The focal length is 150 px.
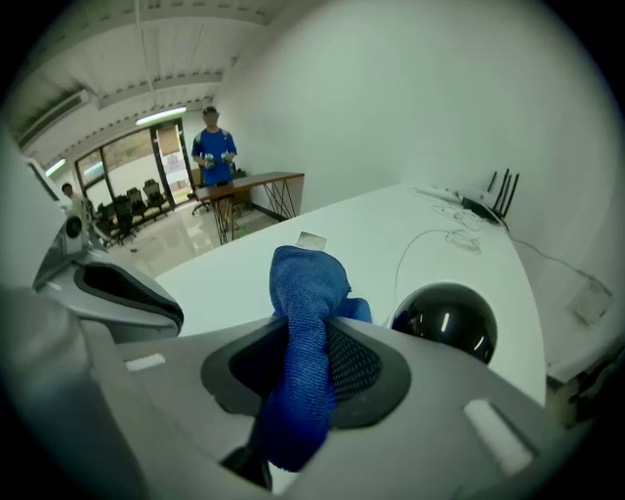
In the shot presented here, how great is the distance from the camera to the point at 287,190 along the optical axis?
1567 mm

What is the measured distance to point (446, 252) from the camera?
0.781 feet

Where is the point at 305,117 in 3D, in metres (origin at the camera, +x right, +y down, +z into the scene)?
(-0.051, -1.070, 1.010)

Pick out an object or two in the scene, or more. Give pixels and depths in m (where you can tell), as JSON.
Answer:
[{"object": "small white card", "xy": [311, 240]}, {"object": "cloth", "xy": [307, 284], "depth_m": 0.110}]

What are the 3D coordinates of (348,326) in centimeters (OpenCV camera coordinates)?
(2.3, 5.0, 8.2)

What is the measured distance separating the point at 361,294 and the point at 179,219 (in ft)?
12.115

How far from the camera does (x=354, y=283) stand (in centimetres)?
20.4

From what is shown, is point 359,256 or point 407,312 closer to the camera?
point 407,312

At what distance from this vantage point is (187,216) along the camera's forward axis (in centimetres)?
253.5

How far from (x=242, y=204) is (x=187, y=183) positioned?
7.394ft

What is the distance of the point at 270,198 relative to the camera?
189.5 cm

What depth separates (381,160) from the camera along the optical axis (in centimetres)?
80.4

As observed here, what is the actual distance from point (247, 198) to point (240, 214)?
31.0 cm

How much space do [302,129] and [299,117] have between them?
11.6 cm

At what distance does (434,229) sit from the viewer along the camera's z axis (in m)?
0.313

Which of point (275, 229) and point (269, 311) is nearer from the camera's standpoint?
point (269, 311)

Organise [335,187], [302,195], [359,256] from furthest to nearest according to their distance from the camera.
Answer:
[302,195]
[335,187]
[359,256]

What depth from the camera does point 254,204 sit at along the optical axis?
2.371m
